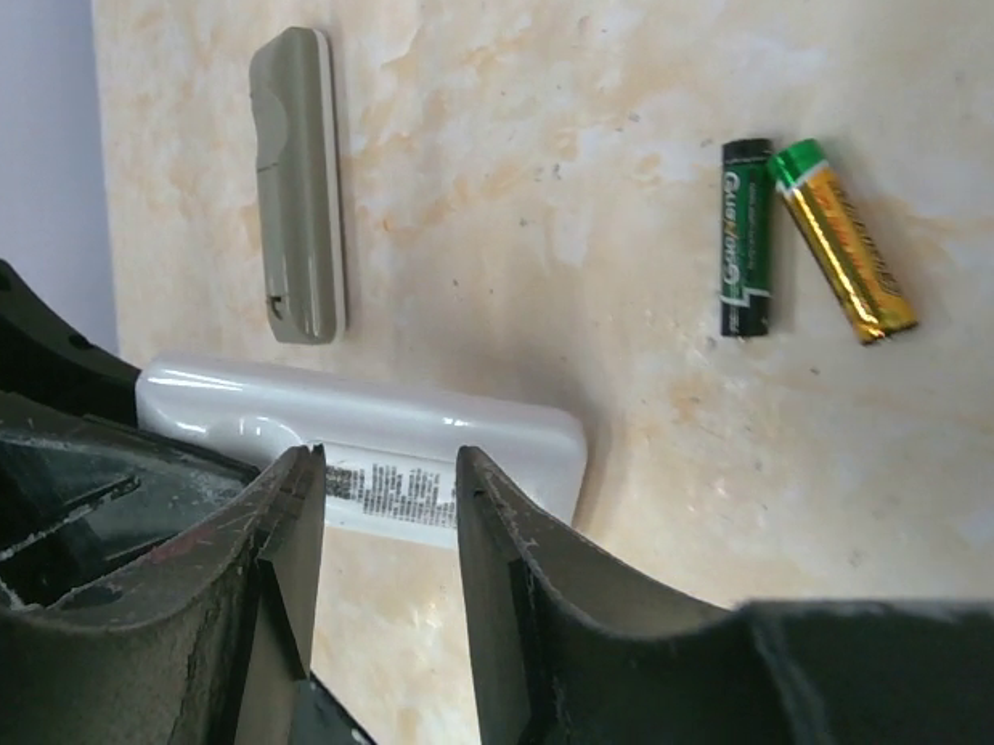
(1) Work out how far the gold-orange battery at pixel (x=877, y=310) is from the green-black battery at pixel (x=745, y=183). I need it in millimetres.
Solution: roughly 37 millimetres
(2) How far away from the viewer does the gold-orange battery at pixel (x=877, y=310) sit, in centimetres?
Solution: 13.0 centimetres, roughly.
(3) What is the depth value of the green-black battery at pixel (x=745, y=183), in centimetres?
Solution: About 14.7 centimetres from the camera.
